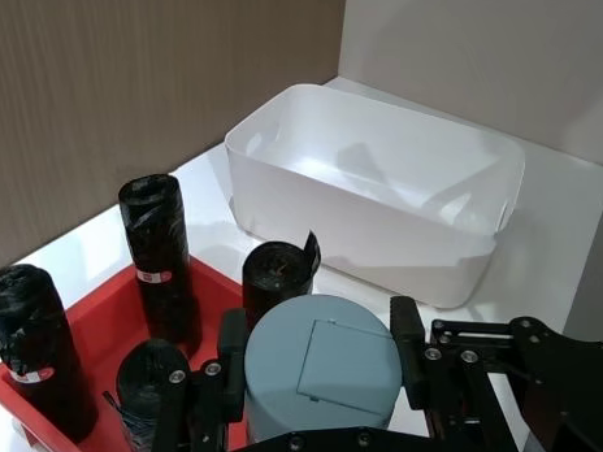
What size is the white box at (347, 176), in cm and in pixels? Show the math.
True size ≈ 33.1 cm
Endpoints: (228, 134), (497, 231)
Apparent size = √((497 − 228)² + (231 − 134)²) = 286 px
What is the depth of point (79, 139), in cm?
55.1
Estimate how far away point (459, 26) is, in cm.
79.9
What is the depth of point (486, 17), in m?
0.770
